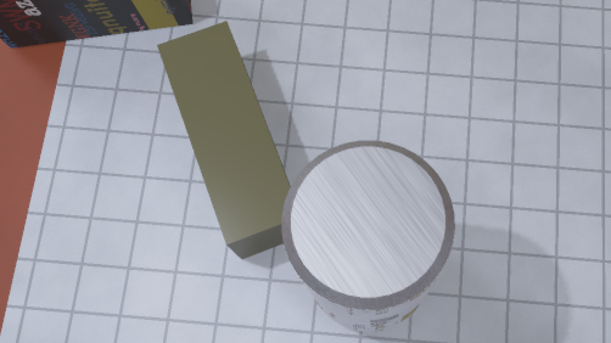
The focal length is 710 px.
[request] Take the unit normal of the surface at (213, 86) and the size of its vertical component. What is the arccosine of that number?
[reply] roughly 0 degrees
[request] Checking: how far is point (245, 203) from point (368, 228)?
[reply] roughly 0.105 meters
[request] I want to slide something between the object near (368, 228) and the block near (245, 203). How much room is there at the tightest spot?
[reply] roughly 0.006 meters
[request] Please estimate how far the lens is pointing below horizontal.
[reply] roughly 72 degrees
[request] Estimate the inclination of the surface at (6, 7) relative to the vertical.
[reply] roughly 0 degrees
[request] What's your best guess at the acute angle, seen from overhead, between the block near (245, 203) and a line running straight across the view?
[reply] roughly 70 degrees
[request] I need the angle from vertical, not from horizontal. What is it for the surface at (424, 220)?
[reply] roughly 90 degrees
